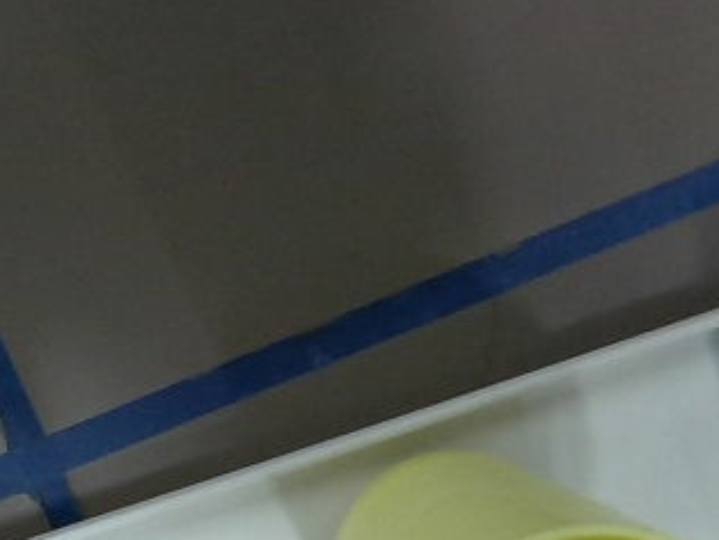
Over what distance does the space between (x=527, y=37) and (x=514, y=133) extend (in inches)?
0.82

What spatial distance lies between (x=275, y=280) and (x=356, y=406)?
0.115ft

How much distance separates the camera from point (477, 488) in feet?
0.70

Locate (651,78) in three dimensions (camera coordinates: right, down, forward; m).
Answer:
(0.065, -0.043, 0.250)

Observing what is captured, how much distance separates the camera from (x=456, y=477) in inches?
8.80

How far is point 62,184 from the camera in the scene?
0.22 meters

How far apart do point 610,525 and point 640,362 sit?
0.243ft

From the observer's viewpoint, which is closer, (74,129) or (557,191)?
(74,129)

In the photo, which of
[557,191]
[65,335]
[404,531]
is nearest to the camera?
[404,531]

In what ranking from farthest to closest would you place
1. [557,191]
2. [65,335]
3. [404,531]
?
[557,191] → [65,335] → [404,531]

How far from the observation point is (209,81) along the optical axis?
0.23 m

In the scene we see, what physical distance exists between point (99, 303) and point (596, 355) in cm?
11.3

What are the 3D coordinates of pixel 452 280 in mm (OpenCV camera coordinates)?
(21, 3, 244)

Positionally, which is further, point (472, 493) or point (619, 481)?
point (619, 481)

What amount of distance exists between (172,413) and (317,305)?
4.0 cm

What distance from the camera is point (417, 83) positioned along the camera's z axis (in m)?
0.24

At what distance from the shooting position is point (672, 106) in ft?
0.82

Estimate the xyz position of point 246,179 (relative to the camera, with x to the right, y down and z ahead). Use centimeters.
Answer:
(-2.5, -2.0, 23.1)

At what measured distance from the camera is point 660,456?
0.25 m

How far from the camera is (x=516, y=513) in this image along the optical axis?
194mm

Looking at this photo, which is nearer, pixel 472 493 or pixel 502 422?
pixel 472 493

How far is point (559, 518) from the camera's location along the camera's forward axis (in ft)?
0.63

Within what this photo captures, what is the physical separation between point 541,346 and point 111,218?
0.10m
